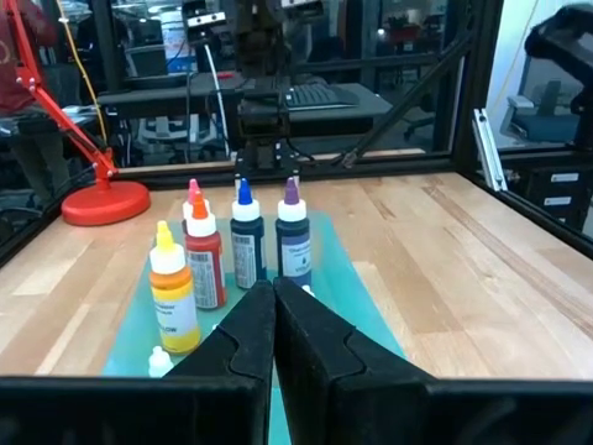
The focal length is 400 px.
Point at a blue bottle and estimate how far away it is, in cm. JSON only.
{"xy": [247, 224], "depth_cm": 41.0}
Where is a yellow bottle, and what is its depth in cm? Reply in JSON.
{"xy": [169, 276], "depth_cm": 33.2}
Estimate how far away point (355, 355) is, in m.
0.063
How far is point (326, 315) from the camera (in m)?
0.079
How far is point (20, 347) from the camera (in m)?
0.375
